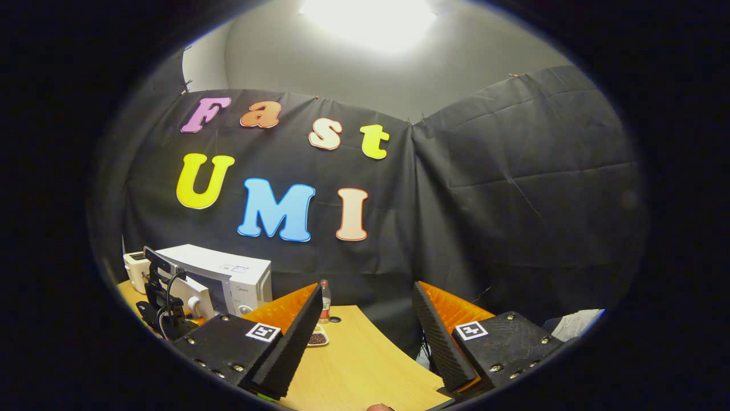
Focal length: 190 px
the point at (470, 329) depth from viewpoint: 62 millimetres
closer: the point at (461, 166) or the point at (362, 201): the point at (461, 166)
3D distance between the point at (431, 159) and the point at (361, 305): 1007 millimetres
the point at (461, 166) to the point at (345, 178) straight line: 606 millimetres
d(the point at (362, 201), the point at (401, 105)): 1108 millimetres
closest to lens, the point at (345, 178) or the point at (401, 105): the point at (345, 178)
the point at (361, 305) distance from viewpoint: 837 millimetres
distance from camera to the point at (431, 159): 991 millimetres
